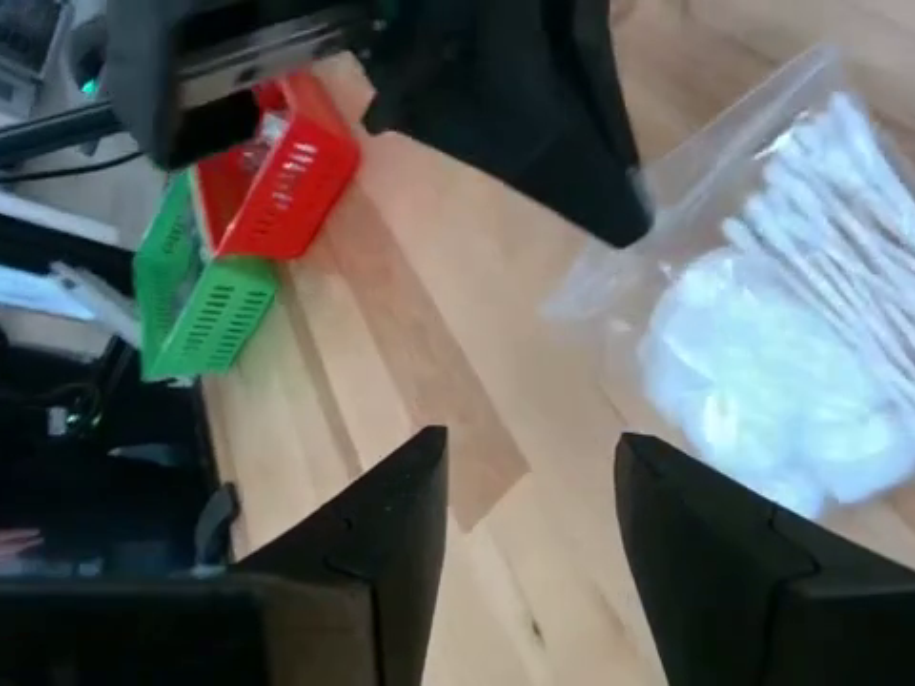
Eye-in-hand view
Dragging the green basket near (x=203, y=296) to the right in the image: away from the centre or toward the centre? Toward the centre.
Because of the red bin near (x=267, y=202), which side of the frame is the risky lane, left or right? Left.
